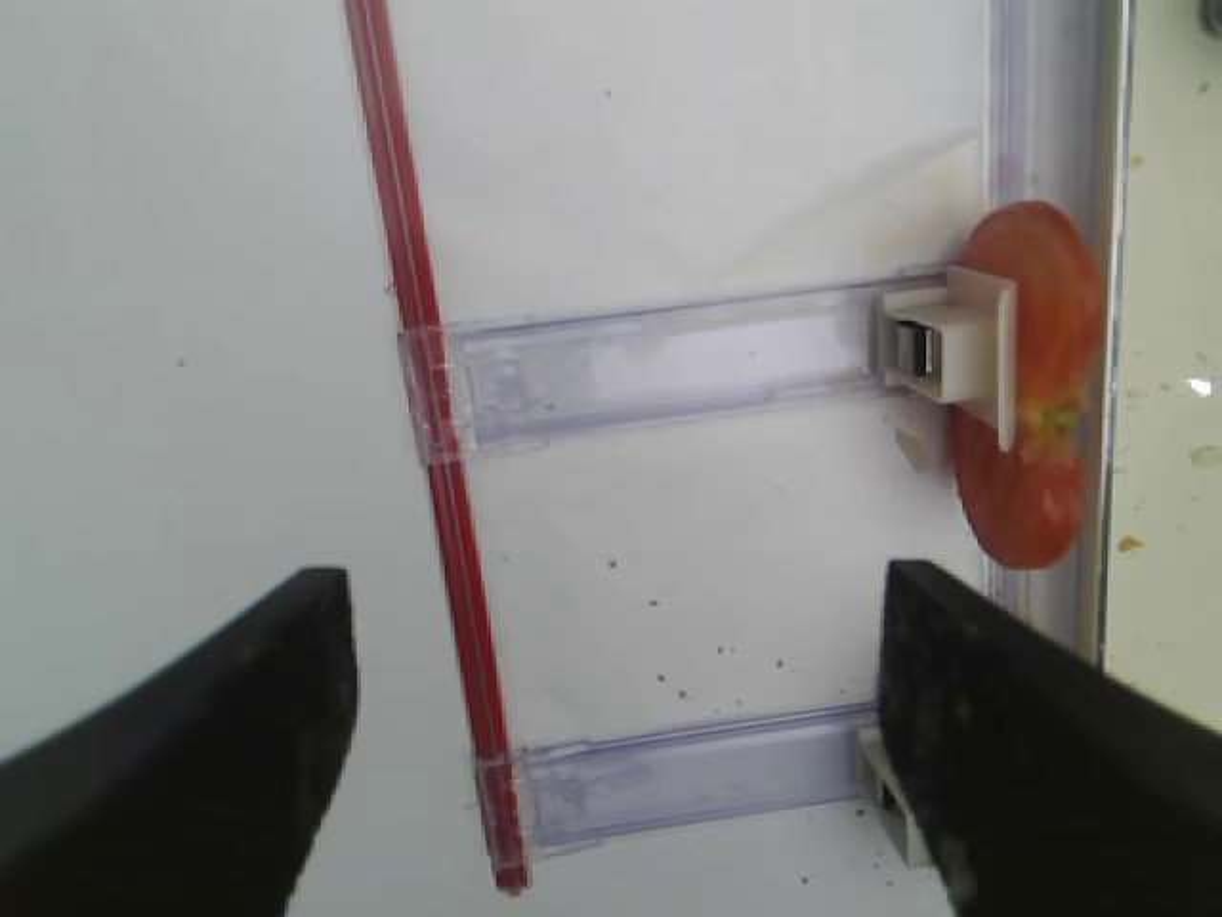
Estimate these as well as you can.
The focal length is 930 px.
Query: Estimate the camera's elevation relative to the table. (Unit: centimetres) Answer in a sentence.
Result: The camera is at 25.9 cm.
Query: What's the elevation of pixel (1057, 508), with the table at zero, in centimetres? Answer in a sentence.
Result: Its height is 5.5 cm.
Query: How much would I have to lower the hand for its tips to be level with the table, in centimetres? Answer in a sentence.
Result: The drop is 15.1 cm.
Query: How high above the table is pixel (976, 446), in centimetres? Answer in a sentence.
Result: Its height is 2.5 cm.
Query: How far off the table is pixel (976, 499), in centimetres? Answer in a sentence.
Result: It's 2.6 cm up.
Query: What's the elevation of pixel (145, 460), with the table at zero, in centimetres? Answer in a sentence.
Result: Its height is 0.0 cm.
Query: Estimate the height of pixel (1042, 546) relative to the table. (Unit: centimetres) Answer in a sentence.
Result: It's 5.2 cm up.
